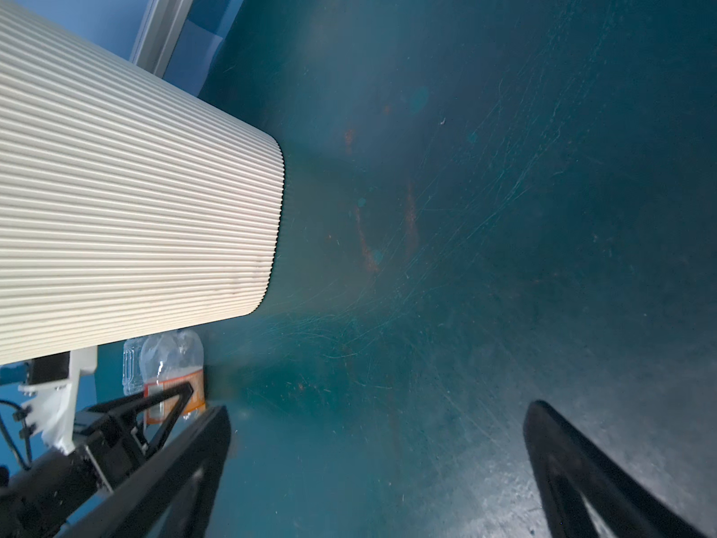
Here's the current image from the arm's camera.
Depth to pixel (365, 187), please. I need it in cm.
I'd estimate 24.9 centimeters.
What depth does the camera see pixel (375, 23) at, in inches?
Looks like 9.7 inches.
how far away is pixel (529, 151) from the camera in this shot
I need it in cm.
Approximately 17.3 centimeters.
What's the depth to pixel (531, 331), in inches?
Depth: 6.8 inches.
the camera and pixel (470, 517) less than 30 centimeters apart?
Yes
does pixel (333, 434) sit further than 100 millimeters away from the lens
Yes
